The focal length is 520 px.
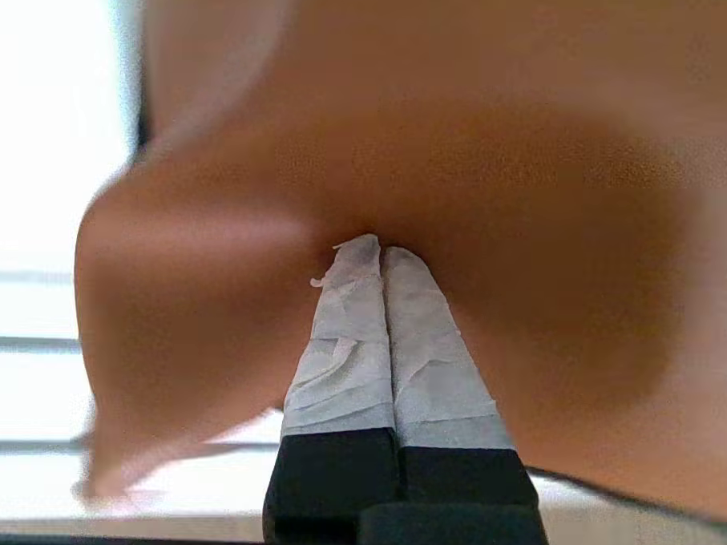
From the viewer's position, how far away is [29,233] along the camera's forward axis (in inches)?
7.96

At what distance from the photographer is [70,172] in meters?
0.202

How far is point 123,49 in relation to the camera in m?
0.195

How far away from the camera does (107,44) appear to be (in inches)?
7.68

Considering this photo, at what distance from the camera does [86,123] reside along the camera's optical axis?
0.659ft

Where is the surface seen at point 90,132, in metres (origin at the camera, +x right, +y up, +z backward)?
(-0.109, 0.056, -0.202)

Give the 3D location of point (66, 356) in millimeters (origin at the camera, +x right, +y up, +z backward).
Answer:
(-127, -36, -214)

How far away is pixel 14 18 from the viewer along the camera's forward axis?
0.628 feet

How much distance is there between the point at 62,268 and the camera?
0.207 metres

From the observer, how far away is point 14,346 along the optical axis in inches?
8.25

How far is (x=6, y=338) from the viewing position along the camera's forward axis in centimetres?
20.6
